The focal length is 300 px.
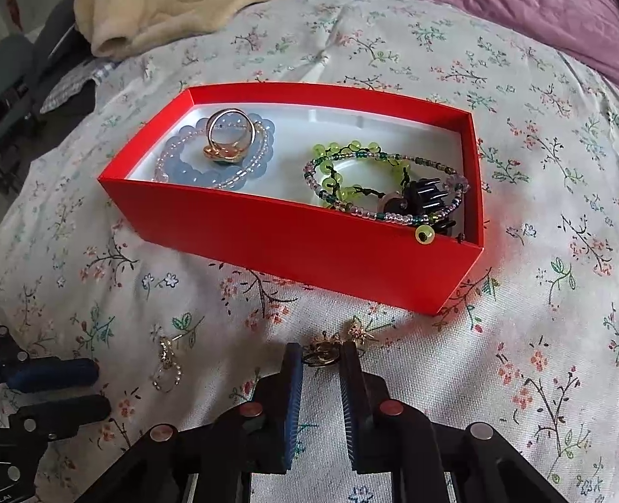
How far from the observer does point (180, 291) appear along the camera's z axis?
151mm

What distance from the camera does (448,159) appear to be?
0.418 feet

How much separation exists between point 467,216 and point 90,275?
0.713ft

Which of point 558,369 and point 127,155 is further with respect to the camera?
point 127,155

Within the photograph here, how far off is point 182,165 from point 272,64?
0.21 meters

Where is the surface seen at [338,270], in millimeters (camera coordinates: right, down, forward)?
(12, 8, 121)

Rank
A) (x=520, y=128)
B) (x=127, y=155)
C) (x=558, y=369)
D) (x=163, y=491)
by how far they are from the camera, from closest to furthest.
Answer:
(x=163, y=491) < (x=558, y=369) < (x=127, y=155) < (x=520, y=128)

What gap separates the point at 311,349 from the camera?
0.409 feet

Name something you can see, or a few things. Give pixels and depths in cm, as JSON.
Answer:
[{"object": "red box", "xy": [312, 251], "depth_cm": 11.6}, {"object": "floral bedspread", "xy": [572, 289], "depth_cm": 11.7}]

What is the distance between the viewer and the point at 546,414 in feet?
0.29

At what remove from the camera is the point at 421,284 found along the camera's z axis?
0.358 ft

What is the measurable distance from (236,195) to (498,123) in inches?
8.90

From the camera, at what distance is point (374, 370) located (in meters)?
0.12

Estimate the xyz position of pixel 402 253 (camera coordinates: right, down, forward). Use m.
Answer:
(0.032, 0.001, 0.098)

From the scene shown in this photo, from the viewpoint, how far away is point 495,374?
10.4cm

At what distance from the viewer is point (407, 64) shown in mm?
252

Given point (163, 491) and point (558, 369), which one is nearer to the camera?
point (163, 491)

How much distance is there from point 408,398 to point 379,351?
0.083 ft
